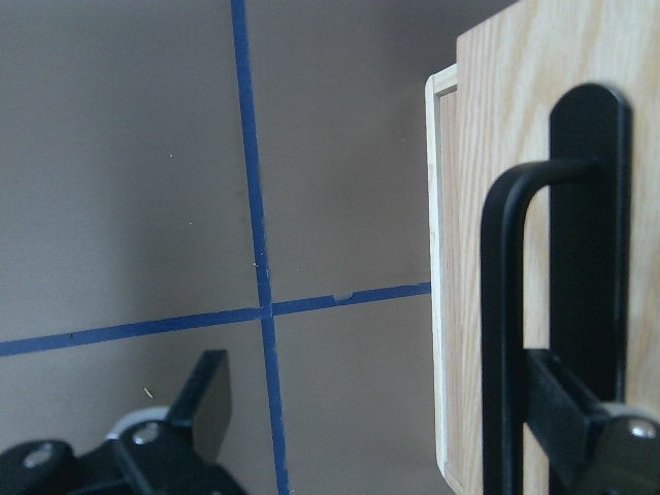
Lining my fingers up with the handle bar at (505, 309) takes a sideways move of 3.6 centimetres to the right.
From the hand camera's perspective, the handle bar at (505, 309) is offset from the gripper centerline by 2.5 centimetres up.
The depth of the handle bar at (505, 309) is 13.6 centimetres.
